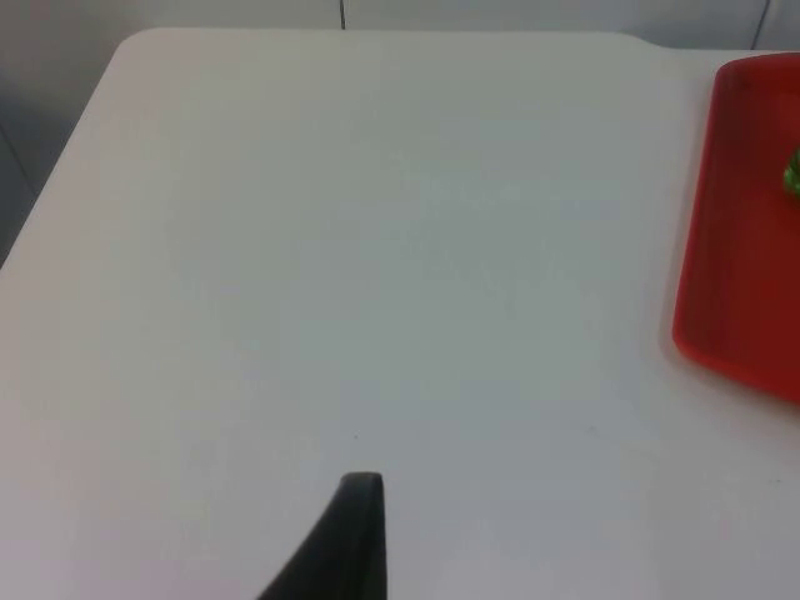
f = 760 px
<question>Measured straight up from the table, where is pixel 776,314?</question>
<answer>0 millimeters</answer>
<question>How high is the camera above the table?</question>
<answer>388 millimeters</answer>
